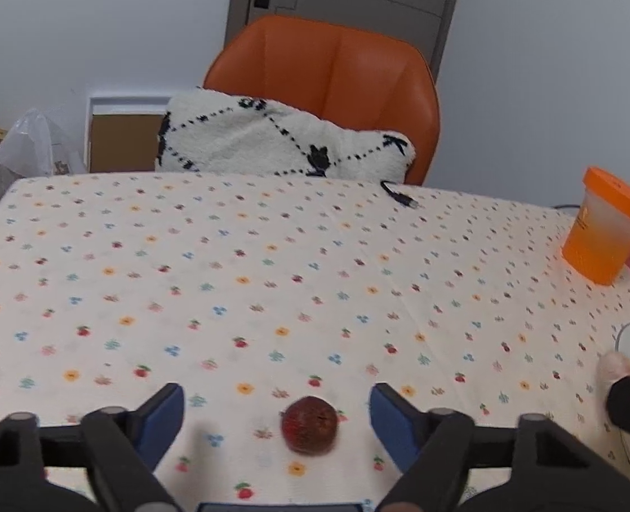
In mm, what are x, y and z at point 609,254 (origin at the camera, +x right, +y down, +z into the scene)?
(317, -10, 371)

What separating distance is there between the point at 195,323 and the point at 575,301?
333mm

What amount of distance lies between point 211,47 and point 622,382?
154.7 cm

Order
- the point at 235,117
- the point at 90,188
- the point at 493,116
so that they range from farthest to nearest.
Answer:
the point at 493,116
the point at 235,117
the point at 90,188

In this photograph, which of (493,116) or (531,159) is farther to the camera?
(493,116)

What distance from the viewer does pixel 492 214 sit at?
1.520ft

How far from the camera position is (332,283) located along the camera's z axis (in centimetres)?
28.3

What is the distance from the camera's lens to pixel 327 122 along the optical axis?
2.526ft

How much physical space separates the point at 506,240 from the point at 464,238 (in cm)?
6.1

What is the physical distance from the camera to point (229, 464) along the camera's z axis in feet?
0.53

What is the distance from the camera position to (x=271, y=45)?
0.78 m

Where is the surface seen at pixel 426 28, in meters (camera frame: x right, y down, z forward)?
(0.466, -0.930, 1.497)

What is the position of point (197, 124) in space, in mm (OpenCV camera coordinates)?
(-202, -234, 698)

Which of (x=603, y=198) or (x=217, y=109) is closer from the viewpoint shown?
(x=603, y=198)

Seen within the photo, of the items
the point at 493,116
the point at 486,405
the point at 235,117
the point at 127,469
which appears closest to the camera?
the point at 127,469

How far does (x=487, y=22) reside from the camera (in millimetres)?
1288

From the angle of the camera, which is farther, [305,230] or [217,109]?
[217,109]

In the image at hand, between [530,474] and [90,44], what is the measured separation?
1.61m

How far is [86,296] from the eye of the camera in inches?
8.82

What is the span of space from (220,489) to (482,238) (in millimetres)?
342

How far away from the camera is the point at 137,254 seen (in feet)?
0.88

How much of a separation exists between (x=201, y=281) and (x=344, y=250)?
115 millimetres

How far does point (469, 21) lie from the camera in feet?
4.54
